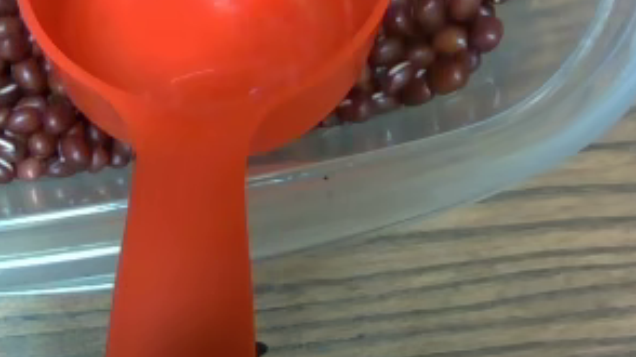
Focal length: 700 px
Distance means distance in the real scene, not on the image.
Going straight from the spot at pixel (468, 111) to the spot at pixel (453, 150) covers 7.6 centimetres.
Measured from the camera, the spot at pixel (615, 96) is 10.8 centimetres away.
Seen from the camera, the spot at pixel (271, 141) lies at a depth of 10.8 centimetres.
Ranking the spot at pixel (468, 111) and the spot at pixel (453, 150) by depth, the farther comes out as the spot at pixel (468, 111).
The camera is separated from the spot at pixel (217, 243) by 8.9 centimetres.
The spot at pixel (526, 72) lies at a distance from the spot at pixel (615, 96) of about 7.8 centimetres.
The real-world distance between the spot at pixel (217, 243) and the spot at pixel (271, 141) is approximately 2.4 centimetres.
The depth at the spot at pixel (282, 249) is 11.0 centimetres.
